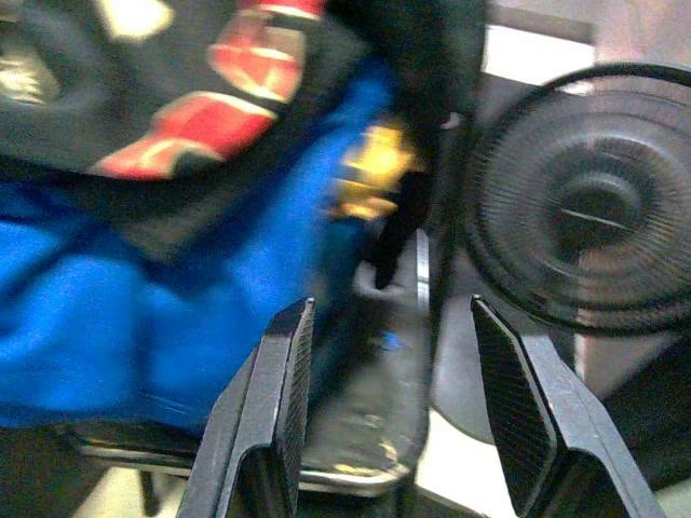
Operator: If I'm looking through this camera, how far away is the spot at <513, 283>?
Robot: 585 mm
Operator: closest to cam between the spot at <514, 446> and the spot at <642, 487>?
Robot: The spot at <642, 487>
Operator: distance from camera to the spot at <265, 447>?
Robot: 69 mm
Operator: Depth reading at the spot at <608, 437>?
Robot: 68 mm
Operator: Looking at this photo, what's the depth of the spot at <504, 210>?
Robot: 553 mm
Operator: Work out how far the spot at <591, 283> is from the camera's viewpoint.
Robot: 539 mm
